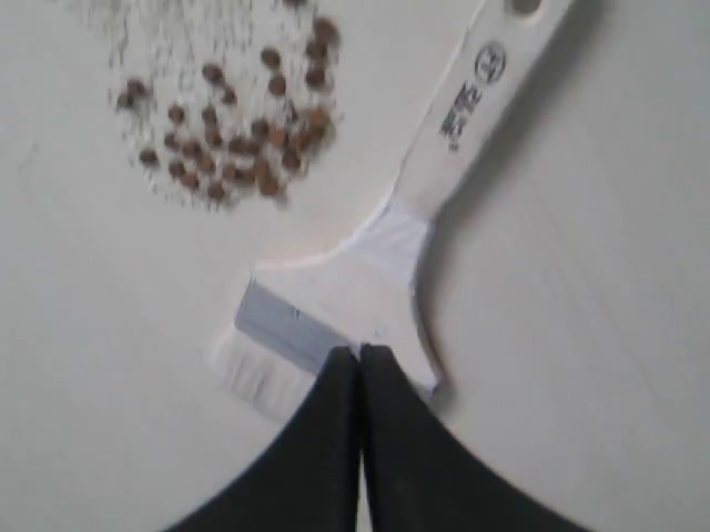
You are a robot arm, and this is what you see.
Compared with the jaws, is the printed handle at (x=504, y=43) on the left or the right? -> Right
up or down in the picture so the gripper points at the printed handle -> Up
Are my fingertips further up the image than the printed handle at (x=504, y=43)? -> No
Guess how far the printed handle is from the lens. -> 175 millimetres
